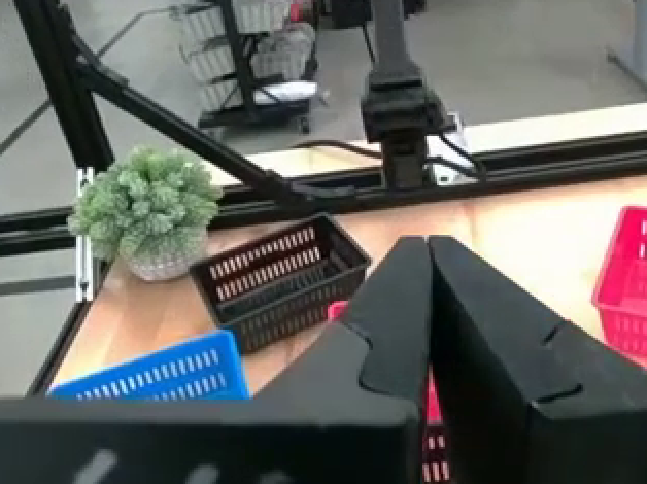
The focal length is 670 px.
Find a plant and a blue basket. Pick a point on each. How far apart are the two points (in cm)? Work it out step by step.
Plant: at (143, 213), depth: about 65.9 cm
Blue basket: at (194, 369), depth: about 56.1 cm
Offset in the image plane: about 14.3 cm
Depth offset = 65.9 - 56.1 = 9.8 cm
Straight-line distance = sqrt(offset in the image plane^2 + depth offset^2) = sqrt(14.3^2 + 9.8^2) = 17.3 cm
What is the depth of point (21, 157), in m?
3.13
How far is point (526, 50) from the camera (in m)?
3.37
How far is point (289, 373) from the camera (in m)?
0.06
